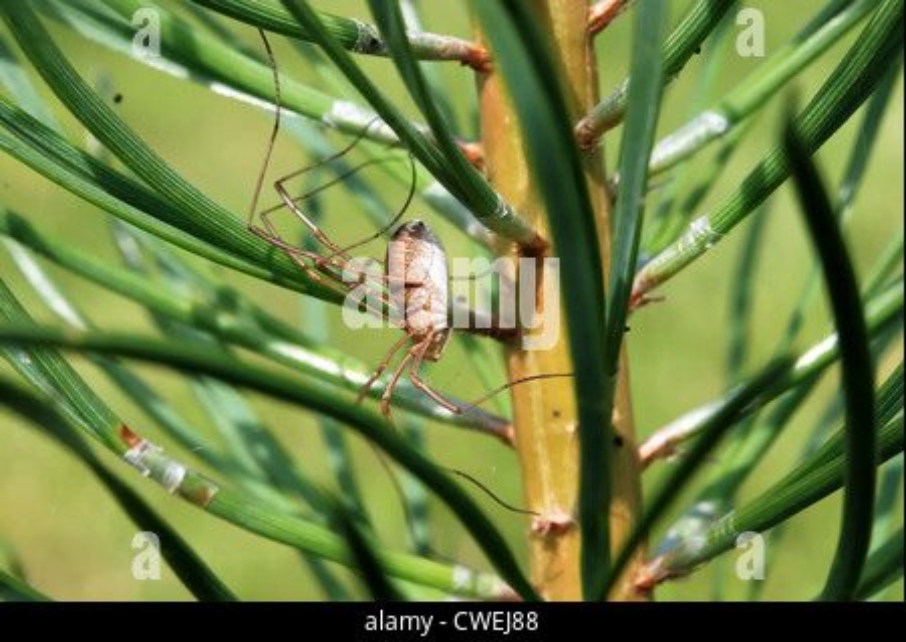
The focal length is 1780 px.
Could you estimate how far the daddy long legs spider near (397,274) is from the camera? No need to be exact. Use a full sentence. The camera is separated from the daddy long legs spider near (397,274) by 9 cm.
